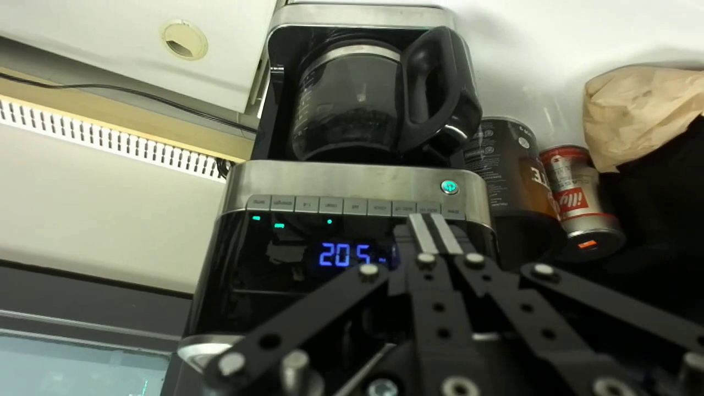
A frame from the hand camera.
> Determine whether the round green-lit button at (449, 186) is located at a distance greater than 15 centimetres from the camera. (yes/no)
yes
> Let me know how far beyond pixel (120, 339) pixel (249, 118) sits along the viewing direction.
About 23 centimetres.
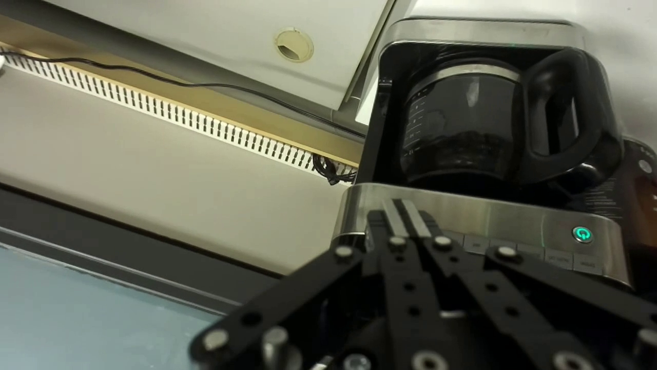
> Determine whether the power button at (582, 235) is located at a distance greater than 20 centimetres from the camera. (yes/no)
yes
> Let me know how far beyond pixel (440, 114) pixel (146, 101) sits along the viewing direction.
About 27 centimetres.
